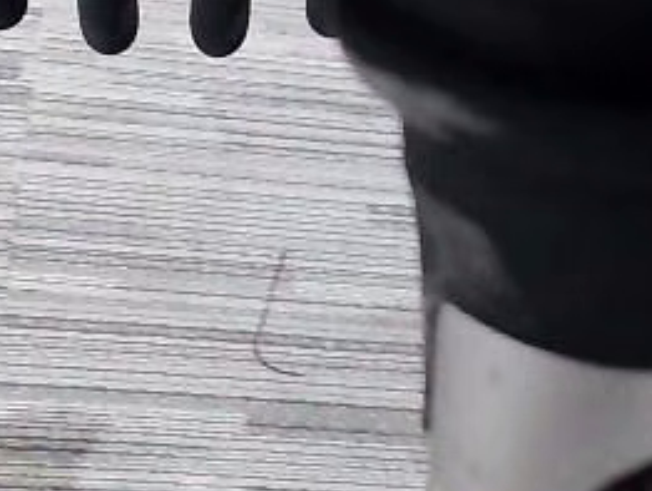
the spot at (481, 8) depth (from camera) - 65 millimetres
the spot at (68, 138) depth (from camera) - 628 millimetres
the spot at (319, 260) depth (from camera) - 646 millimetres
the spot at (610, 150) depth (from camera) - 67 millimetres
the spot at (145, 275) depth (from camera) - 596 millimetres
the spot at (456, 203) depth (from camera) - 78 millimetres
the spot at (568, 474) observed depth - 92 millimetres
true distance the spot at (610, 150) to the spot at (568, 474) - 42 millimetres
